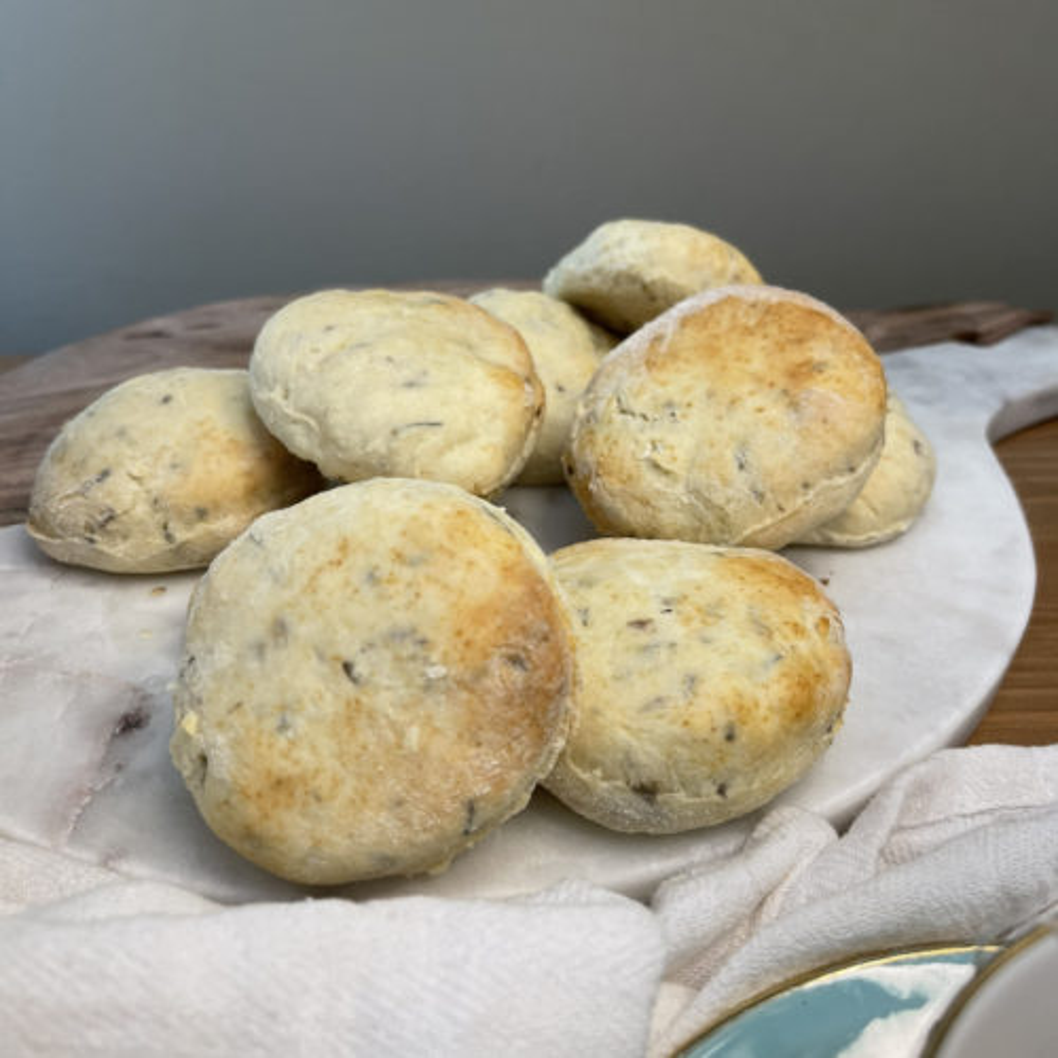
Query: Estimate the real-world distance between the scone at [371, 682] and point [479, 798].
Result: 1.0 inches
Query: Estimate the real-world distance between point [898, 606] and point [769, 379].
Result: 2.3 inches
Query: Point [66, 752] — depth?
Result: 13.9 inches
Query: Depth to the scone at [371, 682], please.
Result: 12.1 inches
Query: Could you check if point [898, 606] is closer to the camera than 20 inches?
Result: yes
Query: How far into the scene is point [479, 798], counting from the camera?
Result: 12.1 inches
